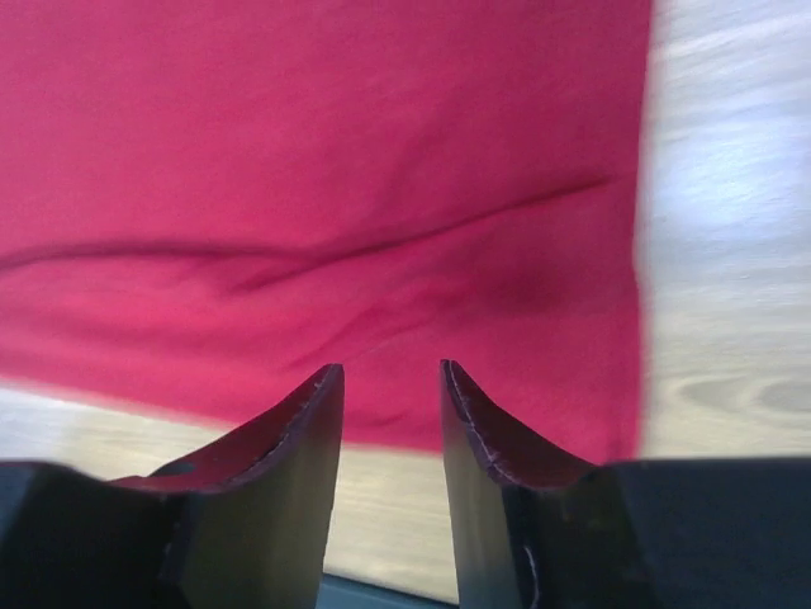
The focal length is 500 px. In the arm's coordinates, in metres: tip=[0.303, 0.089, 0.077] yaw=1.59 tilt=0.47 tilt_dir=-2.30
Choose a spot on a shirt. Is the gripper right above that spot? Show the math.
Shirt: at (317, 190)
Where the gripper would land: (442, 290)
Error right in the image ~ -0.047 m
Error up in the image ~ 0.035 m
Image right, in the arm's axes = (cos(yaw), sin(yaw)) = (cos(1.59), sin(1.59)) = (-0.019, 1.000)
Image up, in the arm's axes = (-sin(yaw), cos(yaw)) = (-1.000, -0.019)
Move = error right * image right + error up * image up = -0.047 * (-0.019, 1.000) + 0.035 * (-1.000, -0.019) = (-0.034, -0.048) m
Target = tip + move = (0.303, 0.089) + (-0.034, -0.048) = (0.269, 0.041) m
Length of the move = sqrt((-0.034)**2 + (-0.048)**2) = 0.059 m
Lined up (within 0.02 m)? 0.059 >= 0.02, so no
